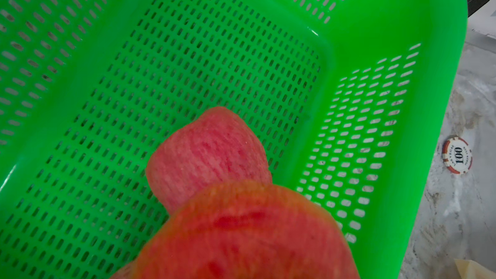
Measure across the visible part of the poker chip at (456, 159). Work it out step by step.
Physical size ≈ 4.2 cm
Edges: (456, 136), (456, 174)
Apparent size = 174 - 136 = 38 px
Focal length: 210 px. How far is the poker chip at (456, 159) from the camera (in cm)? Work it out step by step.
Depth = focal length * physical size / apparent size = 210 * 4.2 / 38 = 23.2 cm
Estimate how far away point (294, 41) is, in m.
0.211
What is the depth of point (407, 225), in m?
0.110
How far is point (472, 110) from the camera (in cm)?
26.3
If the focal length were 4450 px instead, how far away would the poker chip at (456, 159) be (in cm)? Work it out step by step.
Depth = focal length * physical size / apparent size = 4450 * 4.2 / 38 = 491.8 cm
